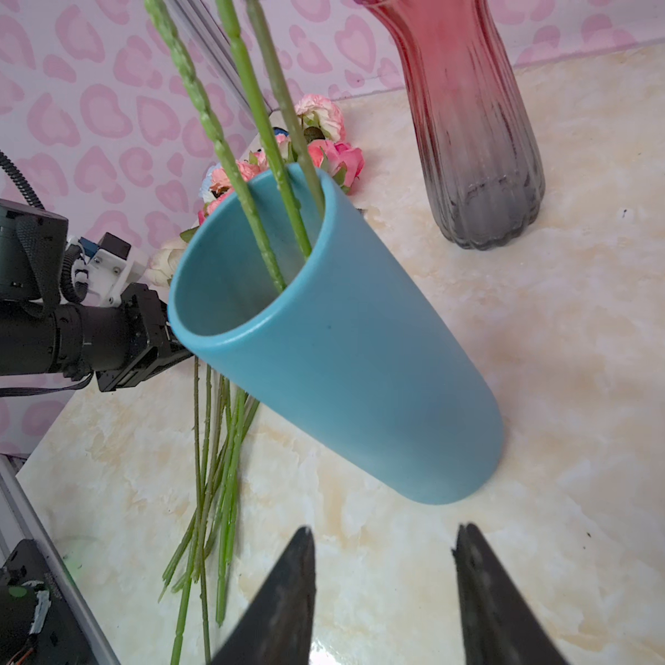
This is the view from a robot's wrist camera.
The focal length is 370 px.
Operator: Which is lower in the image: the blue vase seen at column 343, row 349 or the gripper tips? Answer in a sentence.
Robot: In the image, the gripper tips appear lower than the blue vase seen at column 343, row 349.
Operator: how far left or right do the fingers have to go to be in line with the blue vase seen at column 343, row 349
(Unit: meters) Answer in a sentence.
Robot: Seen from the wrist camera, the blue vase seen at column 343, row 349 is offset from the fingertips by 0.01 m to the left.
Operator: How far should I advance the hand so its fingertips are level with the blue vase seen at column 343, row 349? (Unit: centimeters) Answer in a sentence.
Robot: Looking down the gripper's axis, the fingertips are behind the blue vase seen at column 343, row 349 by 5 cm.
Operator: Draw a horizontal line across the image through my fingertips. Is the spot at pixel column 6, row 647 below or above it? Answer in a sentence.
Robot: The spot at pixel column 6, row 647 appears below the fingertips in the image.
